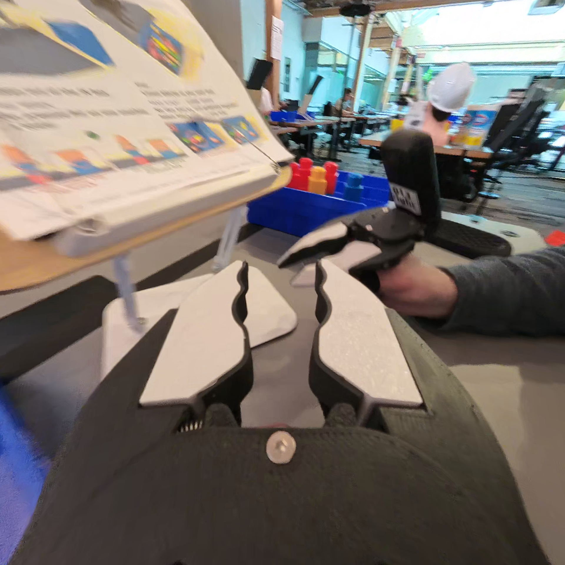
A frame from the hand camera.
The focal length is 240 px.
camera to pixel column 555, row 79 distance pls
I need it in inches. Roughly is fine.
170 in
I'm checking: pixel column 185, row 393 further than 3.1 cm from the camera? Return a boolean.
true
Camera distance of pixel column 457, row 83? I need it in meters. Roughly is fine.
1.23 m
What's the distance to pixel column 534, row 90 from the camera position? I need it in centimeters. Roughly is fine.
180 cm
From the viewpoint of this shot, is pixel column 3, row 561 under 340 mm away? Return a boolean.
true
